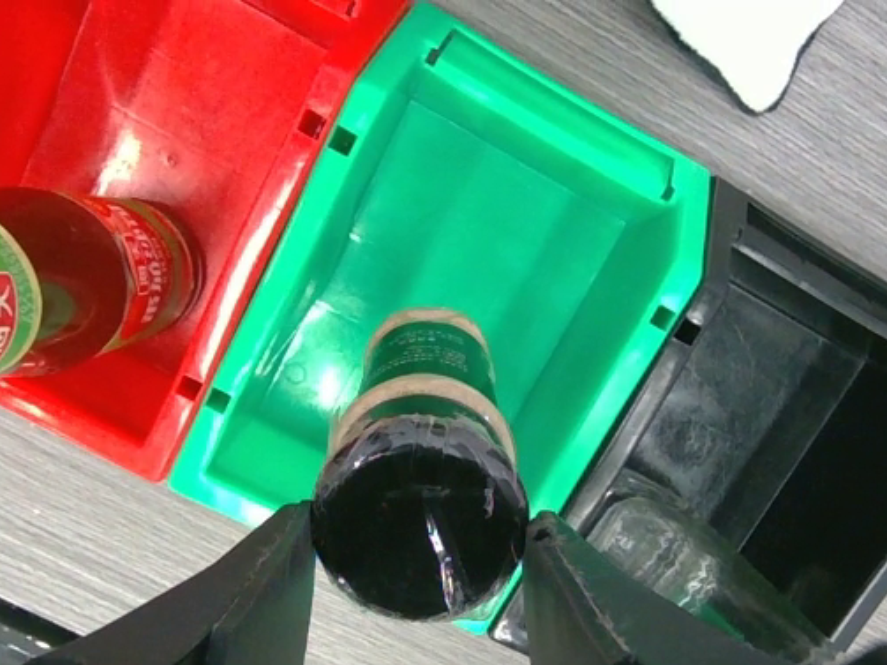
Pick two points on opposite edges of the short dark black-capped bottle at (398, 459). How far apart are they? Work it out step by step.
Actual size ≈ 3.5 cm
Endpoints: (330, 447), (519, 480)
Size in pixels = √((519 - 330)² + (480 - 447)²) = 192 px
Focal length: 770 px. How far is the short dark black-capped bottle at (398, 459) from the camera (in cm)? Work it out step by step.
Distance = focal length × actual size / size in pixels = 770 × 3.5 / 192 = 14.0 cm
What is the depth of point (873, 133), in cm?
30.2
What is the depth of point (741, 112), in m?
0.299
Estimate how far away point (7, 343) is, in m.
0.177
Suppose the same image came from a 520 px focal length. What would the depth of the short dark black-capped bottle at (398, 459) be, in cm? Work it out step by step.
Distance = focal length × actual size / size in pixels = 520 × 3.5 / 192 = 9.5 cm
